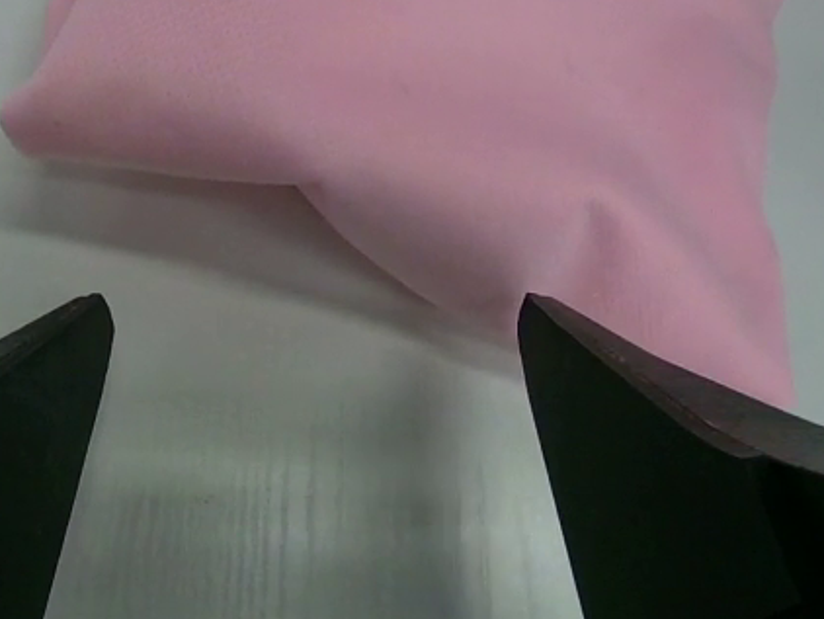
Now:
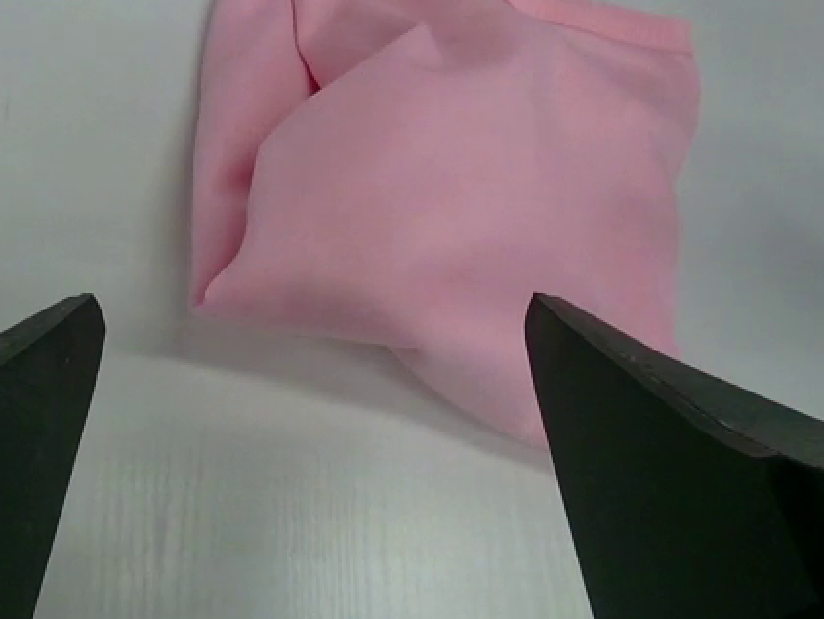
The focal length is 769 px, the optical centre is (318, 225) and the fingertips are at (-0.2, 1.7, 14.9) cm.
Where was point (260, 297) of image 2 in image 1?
[73, 114]
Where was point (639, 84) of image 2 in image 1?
out of view
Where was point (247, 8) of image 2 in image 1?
out of view
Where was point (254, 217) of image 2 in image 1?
[78, 4]
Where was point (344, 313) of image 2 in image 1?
[199, 135]
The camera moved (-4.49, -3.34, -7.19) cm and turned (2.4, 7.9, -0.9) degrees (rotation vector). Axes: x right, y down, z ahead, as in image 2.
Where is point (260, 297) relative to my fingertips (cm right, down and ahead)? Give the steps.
Match in image 1: (73, 114)
Lens distortion: small
Without the rotation = (73, 114) rotated by (-2.4, -7.9, 0.9) degrees = (-47, 137)
Disparity in x = -47 - 260 = -307 px
Pixels from centre = -47 - 318 = -365 px
Depth = (focal length · move right - pixels from centre · move ahead) / disparity = (769 · (-4.49) - (-365) · (-7.19)) / (-307) = (-3452.81 - 2624.35) / (-307) = -6077.16 / (-307) = 19.8 cm
Right of the camera = (x - centre x) · depth / focal length = (260 - 318) · 19.8 / 769 = -1.5 cm
Down from the camera = (y - centre y) · depth / focal length = (297 - 225) · 19.8 / 769 = 1.9 cm
From the fingertips = (right, down, depth) - fingertips = (-1.5, 1.9, 19.8) - (-0.2, 1.7, 14.9) = (-1.3, 0.2, 4.9) cm
Between the fingers? no
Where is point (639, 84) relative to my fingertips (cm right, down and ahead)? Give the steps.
Match in image 1: out of view, so can't triangulate
Estimated depth ≈ 30.9 cm
Right of the camera = (x - centre x) · depth / focal length = (639 - 318) · 30.9 / 769 = 12.9 cm
Down from the camera = (y - centre y) · depth / focal length = (84 - 225) · 30.9 / 769 = -5.7 cm
From the fingertips = (right, down, depth) - fingertips = (12.9, -5.7, 30.9) - (-0.2, 1.7, 14.9) = (13.1, -7.4, 16.0) cm
Between the fingers? no
